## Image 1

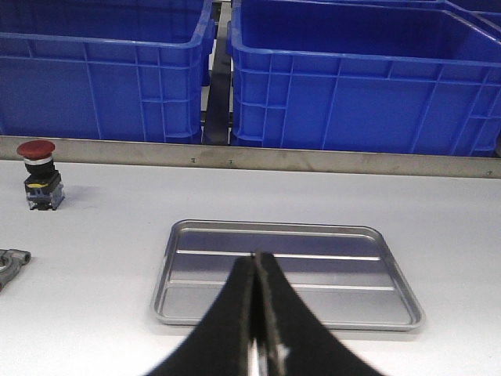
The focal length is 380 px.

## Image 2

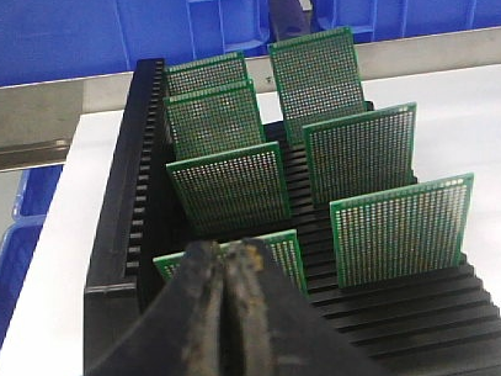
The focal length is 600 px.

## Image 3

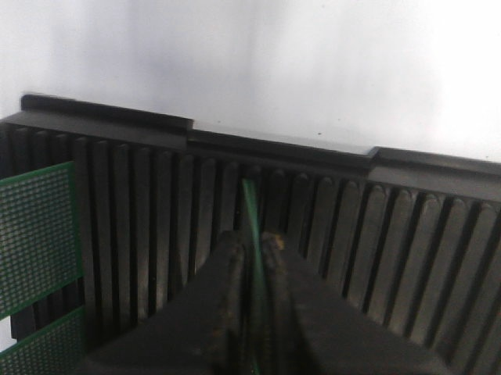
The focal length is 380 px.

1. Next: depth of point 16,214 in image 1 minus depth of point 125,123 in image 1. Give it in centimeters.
-10.8 cm.
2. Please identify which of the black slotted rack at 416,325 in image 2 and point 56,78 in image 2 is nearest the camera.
The black slotted rack at 416,325 in image 2.
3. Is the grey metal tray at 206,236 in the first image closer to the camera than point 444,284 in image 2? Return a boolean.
False
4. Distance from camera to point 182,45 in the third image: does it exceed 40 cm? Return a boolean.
False
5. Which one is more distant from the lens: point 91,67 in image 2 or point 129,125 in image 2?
Point 91,67 in image 2.
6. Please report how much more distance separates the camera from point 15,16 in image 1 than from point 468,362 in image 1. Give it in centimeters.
44.4 cm.
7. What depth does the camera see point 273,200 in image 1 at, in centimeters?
51.5 cm.
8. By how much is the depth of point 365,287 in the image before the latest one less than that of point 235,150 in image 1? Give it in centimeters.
26.5 cm.
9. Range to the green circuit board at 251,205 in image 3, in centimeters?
14.6 cm.
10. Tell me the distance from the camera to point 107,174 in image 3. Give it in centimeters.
16.3 cm.
